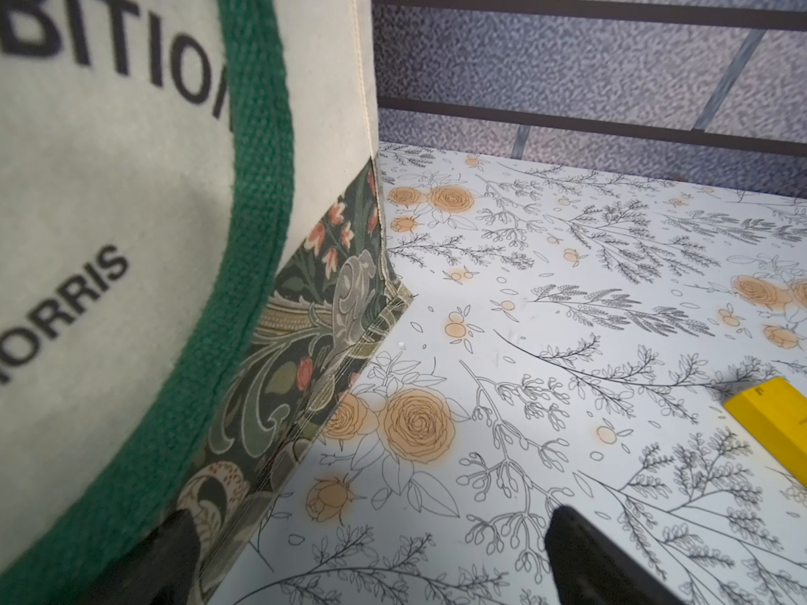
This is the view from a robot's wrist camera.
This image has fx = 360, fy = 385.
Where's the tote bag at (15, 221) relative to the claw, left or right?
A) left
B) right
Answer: A
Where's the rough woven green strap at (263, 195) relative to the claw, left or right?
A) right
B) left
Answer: B
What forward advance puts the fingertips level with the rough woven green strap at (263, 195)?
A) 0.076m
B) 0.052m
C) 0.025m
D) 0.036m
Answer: D
